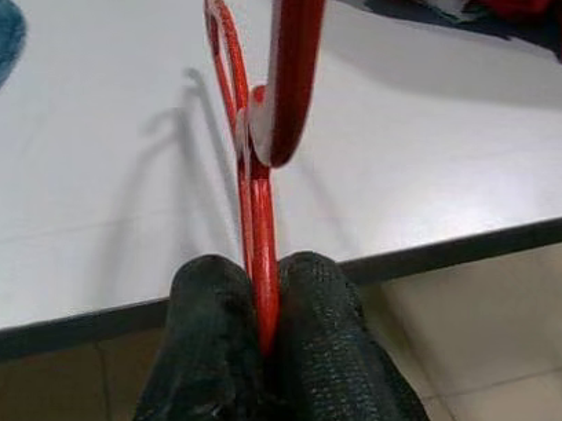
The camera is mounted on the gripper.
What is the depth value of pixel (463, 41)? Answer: approx. 34.3 centimetres
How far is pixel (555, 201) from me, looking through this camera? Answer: approx. 24.2 centimetres
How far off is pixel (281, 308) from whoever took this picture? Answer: approx. 7.9 centimetres
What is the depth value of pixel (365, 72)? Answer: approx. 31.0 centimetres
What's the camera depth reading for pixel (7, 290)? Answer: approx. 18.3 centimetres
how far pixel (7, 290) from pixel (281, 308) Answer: approx. 14.2 centimetres
